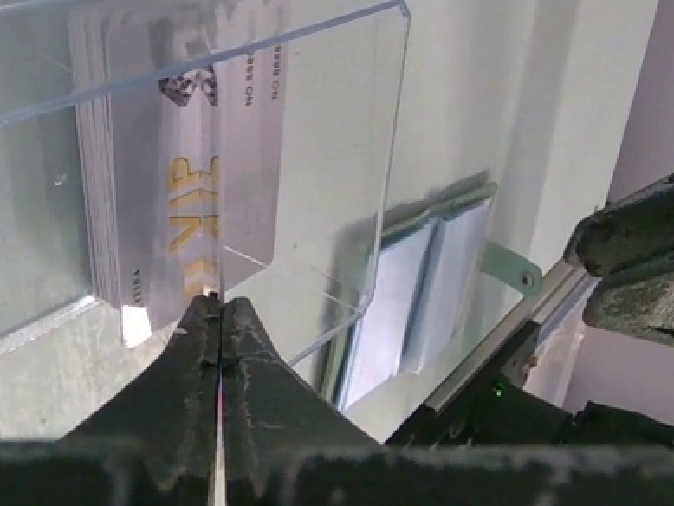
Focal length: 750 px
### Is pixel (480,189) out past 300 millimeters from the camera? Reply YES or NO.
YES

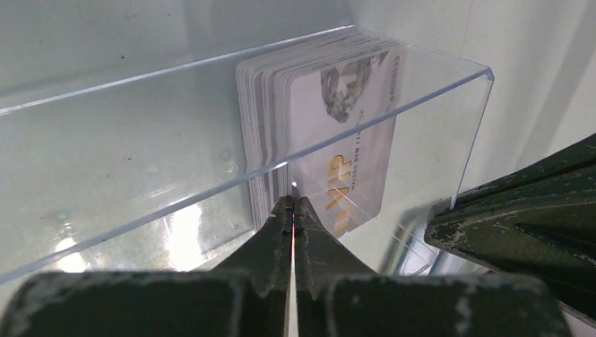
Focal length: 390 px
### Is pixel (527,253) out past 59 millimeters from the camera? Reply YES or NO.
YES

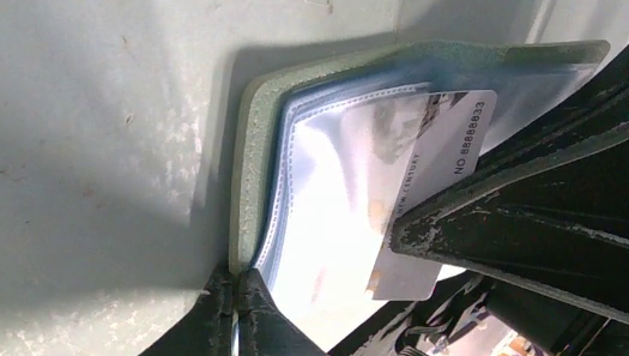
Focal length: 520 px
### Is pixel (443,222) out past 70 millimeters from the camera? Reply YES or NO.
YES

